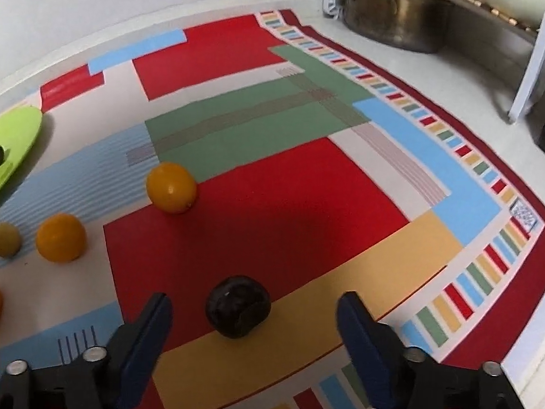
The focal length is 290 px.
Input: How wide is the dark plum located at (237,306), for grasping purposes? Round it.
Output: About 3 cm
